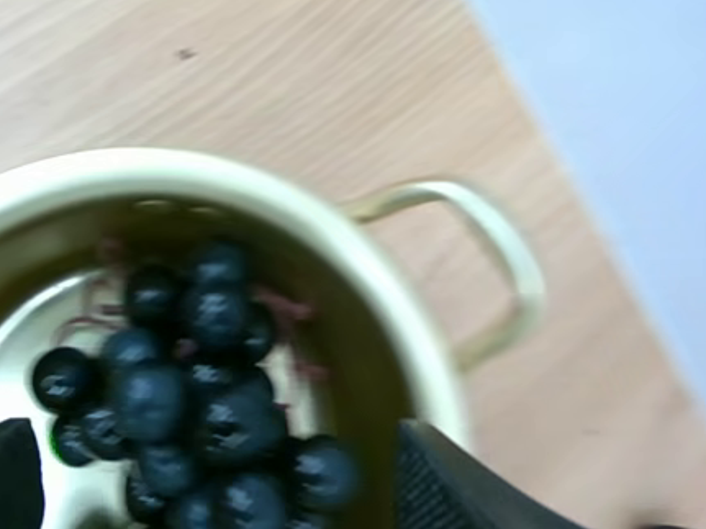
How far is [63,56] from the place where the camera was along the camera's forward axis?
214mm

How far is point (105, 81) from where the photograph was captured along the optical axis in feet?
0.72

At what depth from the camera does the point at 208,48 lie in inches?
9.17

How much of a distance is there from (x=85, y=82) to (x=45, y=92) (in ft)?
0.05

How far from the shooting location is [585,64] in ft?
0.96

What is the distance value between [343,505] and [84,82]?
0.17 meters

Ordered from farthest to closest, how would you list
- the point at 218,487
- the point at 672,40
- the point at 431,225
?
1. the point at 672,40
2. the point at 431,225
3. the point at 218,487

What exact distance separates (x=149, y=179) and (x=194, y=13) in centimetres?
10.8

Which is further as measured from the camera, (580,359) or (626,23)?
(626,23)

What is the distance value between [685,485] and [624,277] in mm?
96

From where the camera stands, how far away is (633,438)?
0.28m

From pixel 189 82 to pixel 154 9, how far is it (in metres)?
0.03

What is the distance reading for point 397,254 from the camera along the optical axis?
25.2 centimetres

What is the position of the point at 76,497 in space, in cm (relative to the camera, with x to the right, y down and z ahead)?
(-9.1, 7.7, 19.9)

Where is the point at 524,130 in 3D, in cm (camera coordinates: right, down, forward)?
(7.2, -5.7, 27.8)

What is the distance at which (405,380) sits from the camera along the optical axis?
174mm

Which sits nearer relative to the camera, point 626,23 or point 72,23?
point 72,23

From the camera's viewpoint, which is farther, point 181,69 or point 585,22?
point 585,22

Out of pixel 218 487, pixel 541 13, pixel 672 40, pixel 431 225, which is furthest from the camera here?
pixel 672 40

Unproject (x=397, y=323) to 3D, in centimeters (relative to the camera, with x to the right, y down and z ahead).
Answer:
(1.1, 1.6, 17.1)

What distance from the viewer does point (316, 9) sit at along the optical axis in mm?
249

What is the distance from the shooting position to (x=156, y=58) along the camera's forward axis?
0.740ft

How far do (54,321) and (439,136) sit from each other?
0.16m
